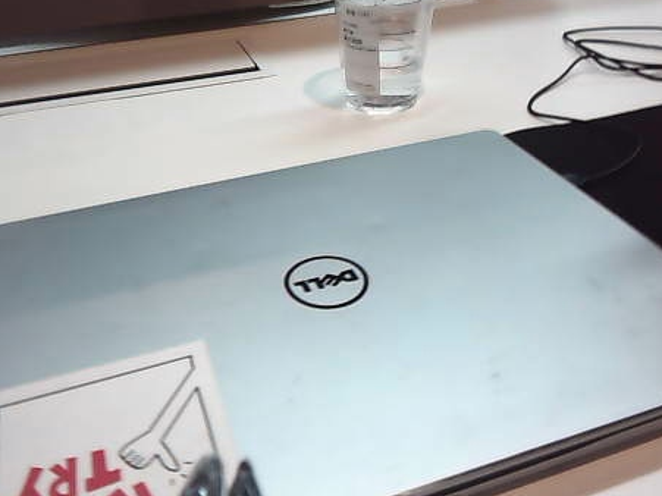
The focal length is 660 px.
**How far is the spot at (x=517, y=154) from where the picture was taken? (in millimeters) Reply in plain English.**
The spot at (x=517, y=154) has a depth from the camera of 421 mm.

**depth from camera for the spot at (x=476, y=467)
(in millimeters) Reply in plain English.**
The distance between the lens and the spot at (x=476, y=467) is 241 mm.

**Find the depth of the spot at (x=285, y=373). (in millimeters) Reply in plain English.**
Relative to the camera, the spot at (x=285, y=373) sits at a depth of 274 mm.

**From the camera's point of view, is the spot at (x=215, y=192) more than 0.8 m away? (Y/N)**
N

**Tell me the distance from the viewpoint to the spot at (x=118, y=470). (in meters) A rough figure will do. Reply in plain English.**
Along the camera's viewing axis, the spot at (x=118, y=470) is 0.24 m out.

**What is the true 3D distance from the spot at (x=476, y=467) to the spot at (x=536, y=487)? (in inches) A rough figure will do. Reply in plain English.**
The spot at (x=476, y=467) and the spot at (x=536, y=487) are 1 in apart.

